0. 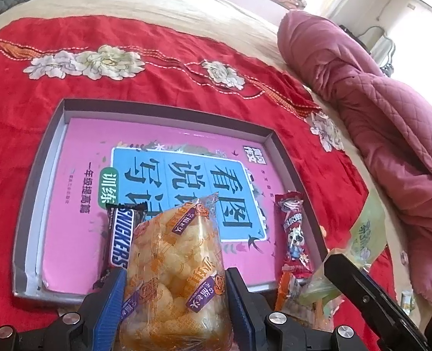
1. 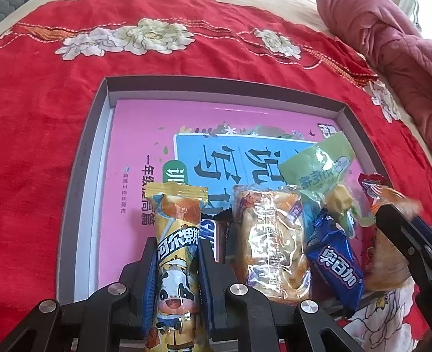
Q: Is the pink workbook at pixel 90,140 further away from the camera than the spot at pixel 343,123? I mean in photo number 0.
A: no
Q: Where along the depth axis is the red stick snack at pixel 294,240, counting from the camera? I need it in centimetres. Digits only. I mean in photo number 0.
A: 24.1
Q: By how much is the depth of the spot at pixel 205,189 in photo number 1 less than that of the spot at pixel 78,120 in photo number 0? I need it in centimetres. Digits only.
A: 10.8
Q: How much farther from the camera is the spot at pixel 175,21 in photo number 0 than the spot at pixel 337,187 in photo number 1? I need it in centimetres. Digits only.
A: 45.6
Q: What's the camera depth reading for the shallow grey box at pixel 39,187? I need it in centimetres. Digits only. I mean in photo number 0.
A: 17.1
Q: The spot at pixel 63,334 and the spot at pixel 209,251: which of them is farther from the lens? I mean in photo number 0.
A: spot at pixel 209,251
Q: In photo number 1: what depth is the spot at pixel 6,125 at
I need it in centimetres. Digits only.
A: 15.4
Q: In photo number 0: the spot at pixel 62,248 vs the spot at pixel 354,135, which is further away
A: spot at pixel 354,135
